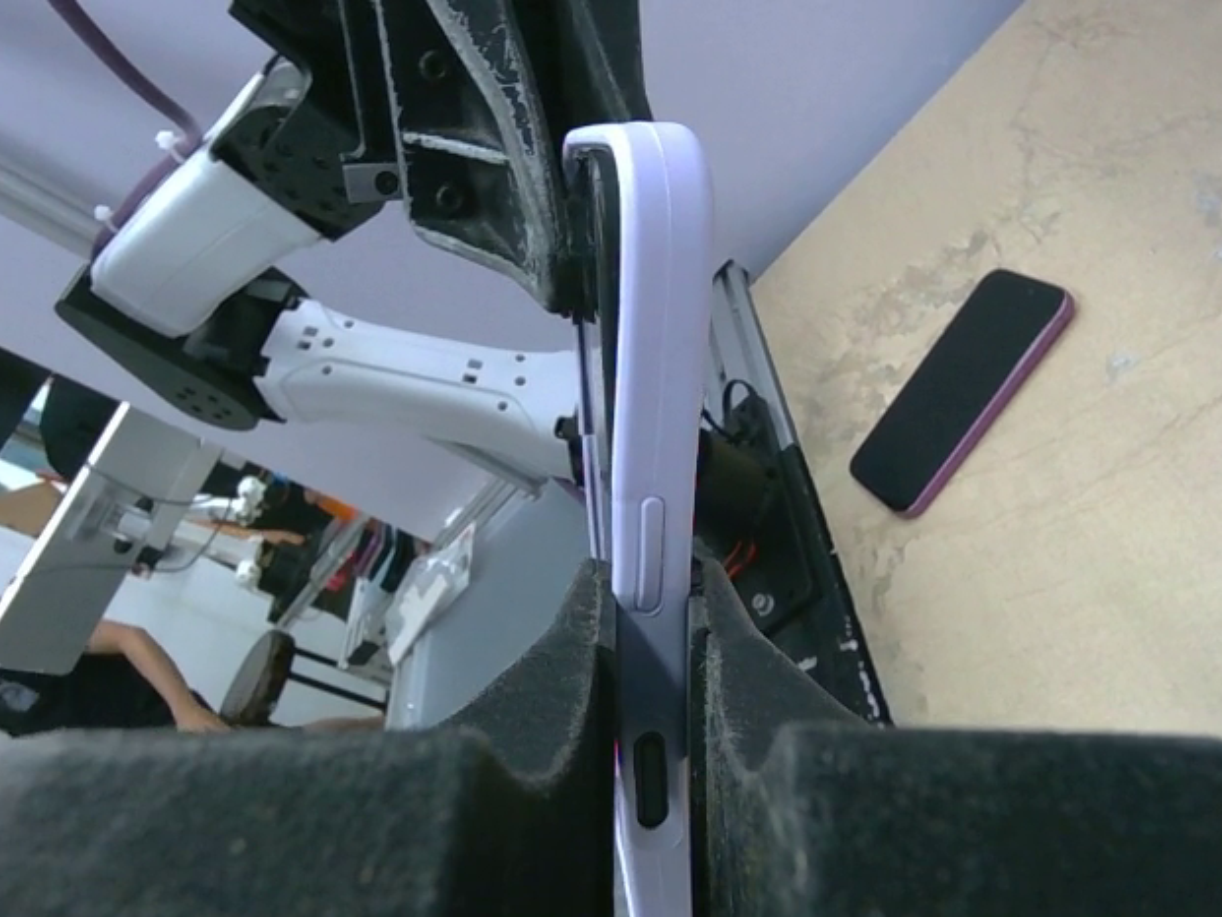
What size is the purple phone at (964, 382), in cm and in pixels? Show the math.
Real span: about 14.5 cm
Edges: (878, 497), (1040, 281)
Apparent span = sqrt((1040 - 878)^2 + (497 - 281)^2) = 270 px
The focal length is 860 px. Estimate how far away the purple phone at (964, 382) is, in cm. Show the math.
Depth = focal length * real span / apparent span = 860 * 14.5 / 270 = 46.2 cm
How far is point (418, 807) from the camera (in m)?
0.032
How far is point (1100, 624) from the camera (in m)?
0.357
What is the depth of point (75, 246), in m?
0.689
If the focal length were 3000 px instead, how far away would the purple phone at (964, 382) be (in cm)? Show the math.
Depth = focal length * real span / apparent span = 3000 * 14.5 / 270 = 161.1 cm
